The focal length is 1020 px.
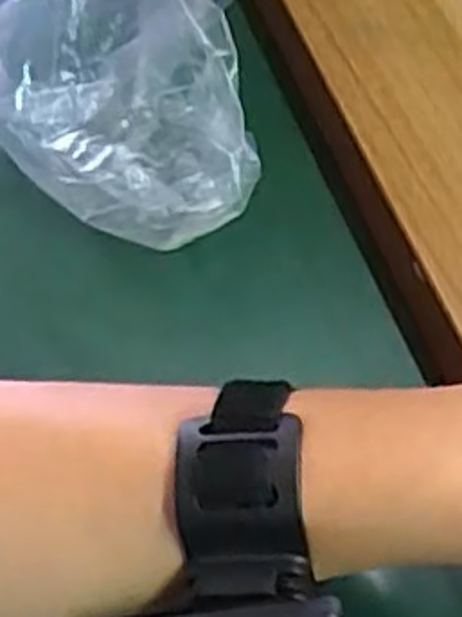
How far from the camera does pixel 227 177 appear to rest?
413 mm

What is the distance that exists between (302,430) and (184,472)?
0.117 feet

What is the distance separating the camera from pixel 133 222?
0.422 m

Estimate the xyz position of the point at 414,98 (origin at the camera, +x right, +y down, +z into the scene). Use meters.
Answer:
(0.083, -0.094, 0.462)

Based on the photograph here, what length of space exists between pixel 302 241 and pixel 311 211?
0.048 feet

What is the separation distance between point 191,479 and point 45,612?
67 millimetres

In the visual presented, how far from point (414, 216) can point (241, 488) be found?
0.186 m

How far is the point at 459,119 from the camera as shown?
46.1 cm

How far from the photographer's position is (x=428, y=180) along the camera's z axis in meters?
0.435

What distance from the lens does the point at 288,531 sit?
280 millimetres

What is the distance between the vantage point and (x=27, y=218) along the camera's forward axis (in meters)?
0.436

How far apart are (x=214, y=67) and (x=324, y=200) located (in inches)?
3.01

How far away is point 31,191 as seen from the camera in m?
0.443

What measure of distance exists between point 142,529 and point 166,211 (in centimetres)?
15.3

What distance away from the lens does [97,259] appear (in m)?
0.438

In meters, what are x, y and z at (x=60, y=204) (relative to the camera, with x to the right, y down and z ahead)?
(-0.073, -0.044, 0.436)

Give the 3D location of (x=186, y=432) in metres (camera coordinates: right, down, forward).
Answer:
(-0.013, 0.036, 0.292)

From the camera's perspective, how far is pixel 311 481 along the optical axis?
0.909ft
